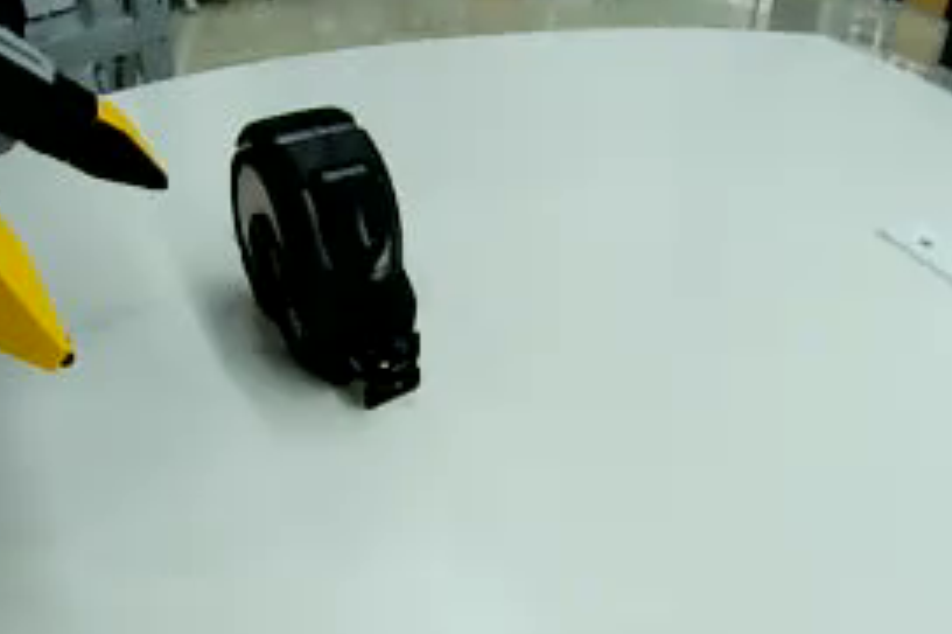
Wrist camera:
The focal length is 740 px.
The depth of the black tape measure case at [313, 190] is 243 mm.
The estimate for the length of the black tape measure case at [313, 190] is 101 mm.
